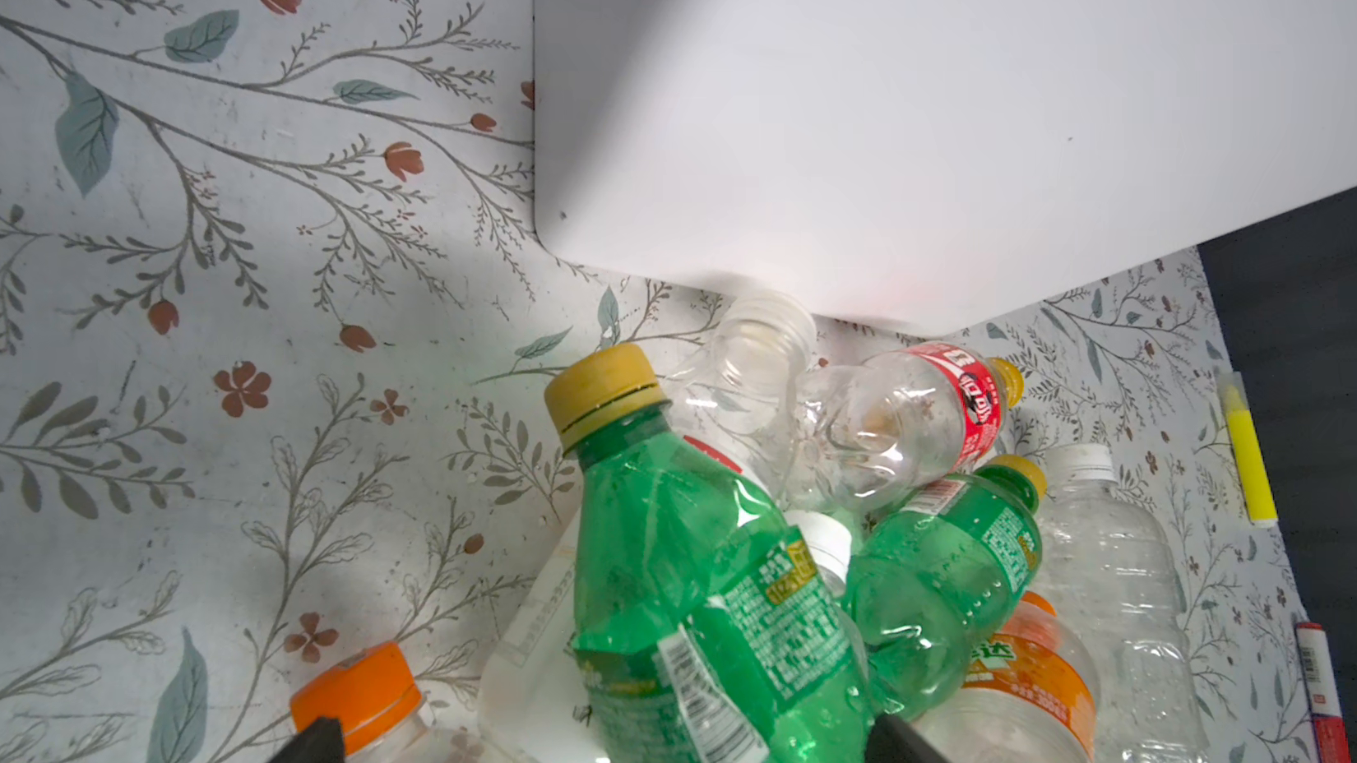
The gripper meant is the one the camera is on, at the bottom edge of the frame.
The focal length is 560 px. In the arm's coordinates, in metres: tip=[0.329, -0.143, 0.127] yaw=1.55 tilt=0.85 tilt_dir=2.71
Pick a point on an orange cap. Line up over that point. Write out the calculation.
Orange cap: pixel (368, 694)
Spot straight below the gripper: (495, 699)
Gap right in the image ≈ -0.032 m
Gap up in the image ≈ 0.002 m
Image right, in the arm's axes = (cos(yaw), sin(yaw)) = (cos(1.55), sin(1.55)) = (0.021, 1.000)
Image up, in the arm's axes = (-sin(yaw), cos(yaw)) = (-1.000, 0.021)
Move = gap right × image right + gap up × image up = -0.032 × (0.021, 1.000) + 0.002 × (-1.000, 0.021) = (-0.003, -0.032) m
New position = tip + move = (0.329, -0.143) + (-0.003, -0.032) = (0.326, -0.175) m
Length of the move = √((-0.003)² + (-0.032)²) = 0.032 m
Lined up before moving (within 0.02 m)? 0.032 ≥ 0.02, so no
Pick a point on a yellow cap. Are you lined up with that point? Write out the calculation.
Yellow cap: pixel (609, 386)
Spot straight below the gripper: (495, 699)
Gap right in the image ≈ 0.013 m
Gap up in the image ≈ 0.072 m
Image right, in the arm's axes = (cos(yaw), sin(yaw)) = (cos(1.55), sin(1.55)) = (0.021, 1.000)
Image up, in the arm's axes = (-sin(yaw), cos(yaw)) = (-1.000, 0.021)
Move = gap right × image right + gap up × image up = 0.013 × (0.021, 1.000) + 0.072 × (-1.000, 0.021) = (-0.072, 0.015) m
New position = tip + move = (0.329, -0.143) + (-0.072, 0.015) = (0.257, -0.128) m
Length of the move = √((-0.072)² + 0.015²) = 0.074 m
Lined up (within 0.02 m)? 0.074 ≥ 0.02, so no
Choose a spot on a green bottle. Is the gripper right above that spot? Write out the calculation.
Green bottle: pixel (729, 701)
Spot straight below the gripper: (495, 699)
Gap right in the image ≈ 0.040 m
Gap up in the image ≈ 0.003 m
Image right, in the arm's axes = (cos(yaw), sin(yaw)) = (cos(1.55), sin(1.55)) = (0.021, 1.000)
Image up, in the arm's axes = (-sin(yaw), cos(yaw)) = (-1.000, 0.021)
Move = gap right × image right + gap up × image up = 0.040 × (0.021, 1.000) + 0.003 × (-1.000, 0.021) = (-0.002, 0.040) m
New position = tip + move = (0.329, -0.143) + (-0.002, 0.040) = (0.327, -0.103) m
Length of the move = √((-0.002)² + 0.040²) = 0.040 m
Lined up (within 0.02 m)? 0.040 ≥ 0.02, so no
